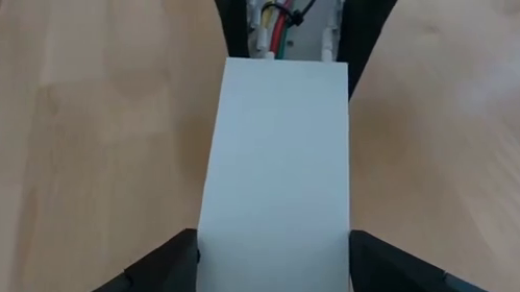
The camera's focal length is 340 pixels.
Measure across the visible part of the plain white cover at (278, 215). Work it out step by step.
True size ~ 5.0 cm
Opposite edges: (200, 215), (348, 215)
Apparent size = 348 - 200 = 148 px
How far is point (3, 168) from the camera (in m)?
0.189
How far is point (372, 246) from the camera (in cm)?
9.0
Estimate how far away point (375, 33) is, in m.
0.150
